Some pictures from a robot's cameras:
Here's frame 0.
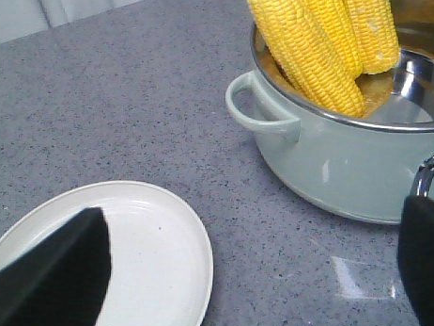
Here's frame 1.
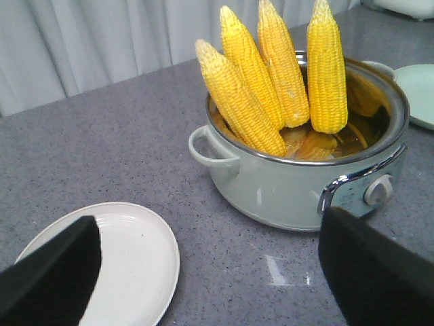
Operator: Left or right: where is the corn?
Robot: right
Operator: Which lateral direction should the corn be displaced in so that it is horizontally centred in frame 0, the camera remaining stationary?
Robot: left
